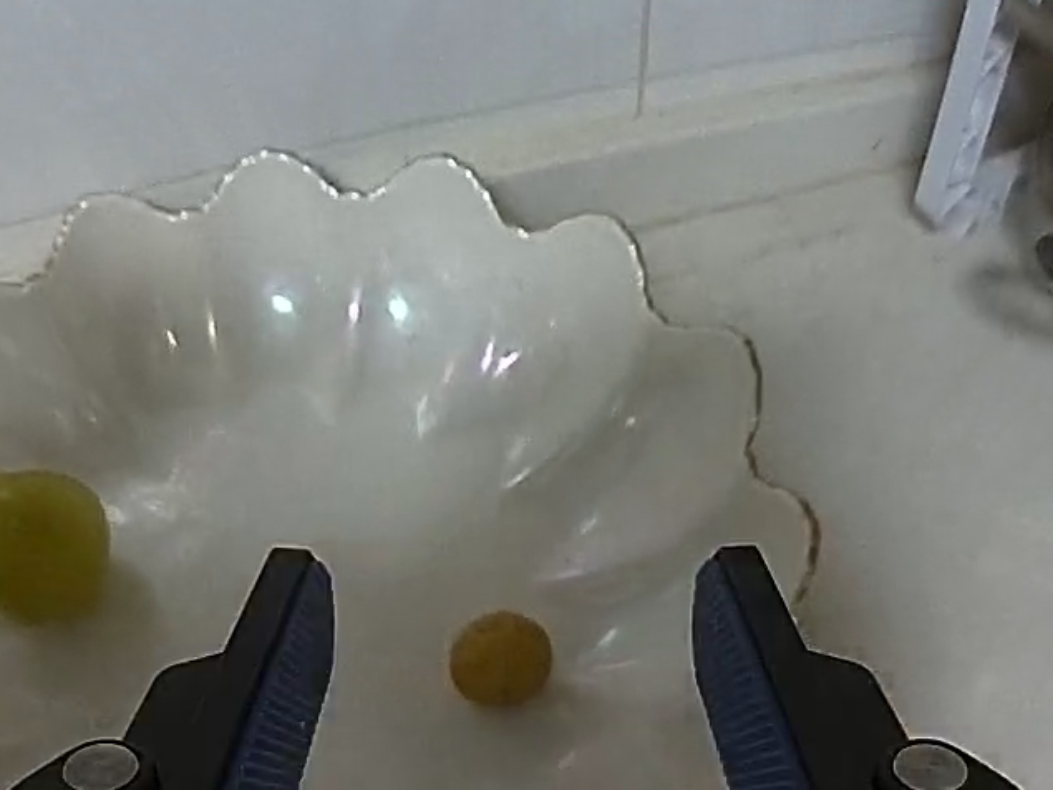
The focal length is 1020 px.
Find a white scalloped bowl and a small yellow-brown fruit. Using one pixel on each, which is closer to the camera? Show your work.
White scalloped bowl: pixel (456, 404), depth ~ 34.1 cm
Small yellow-brown fruit: pixel (501, 659), depth ~ 26.3 cm
Depths: 26.3 < 34.1
Answer: small yellow-brown fruit
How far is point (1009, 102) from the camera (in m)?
0.371
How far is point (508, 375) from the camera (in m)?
0.334
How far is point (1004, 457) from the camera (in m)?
0.340
